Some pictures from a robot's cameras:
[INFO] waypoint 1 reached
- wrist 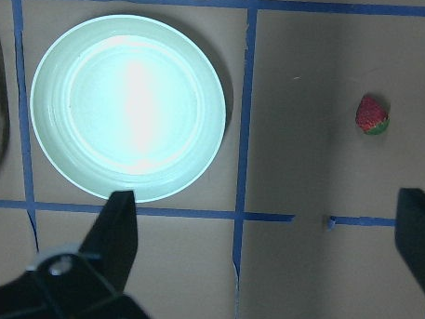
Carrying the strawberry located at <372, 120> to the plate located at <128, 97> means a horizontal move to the left in the frame.
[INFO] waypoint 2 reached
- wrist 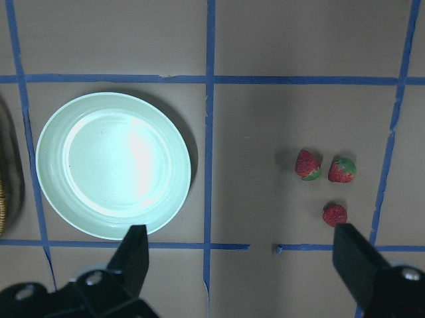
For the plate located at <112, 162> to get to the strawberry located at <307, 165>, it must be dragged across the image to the right.
